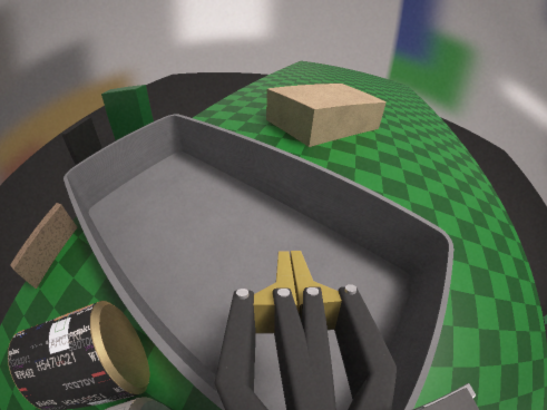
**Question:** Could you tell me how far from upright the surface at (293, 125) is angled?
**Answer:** 0 deg

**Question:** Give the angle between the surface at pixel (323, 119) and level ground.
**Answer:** 90 deg

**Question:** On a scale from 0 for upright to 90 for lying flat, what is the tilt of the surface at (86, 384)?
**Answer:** 42 deg

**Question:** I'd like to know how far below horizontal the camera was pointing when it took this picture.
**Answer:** 44 deg

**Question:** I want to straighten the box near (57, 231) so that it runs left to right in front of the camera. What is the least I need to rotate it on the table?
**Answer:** 77 deg

